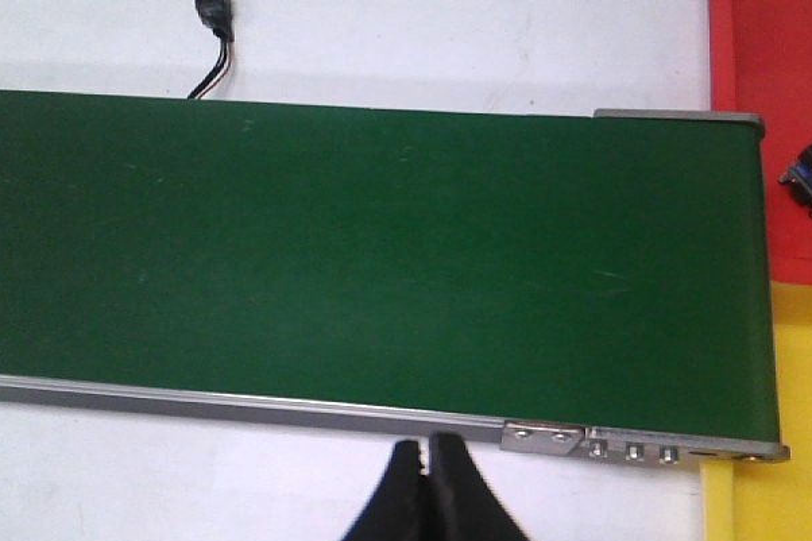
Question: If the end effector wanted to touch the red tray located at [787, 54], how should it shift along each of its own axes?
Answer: right 21.7 cm, up 7.2 cm and forward 34.3 cm

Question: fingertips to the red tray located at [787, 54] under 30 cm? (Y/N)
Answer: N

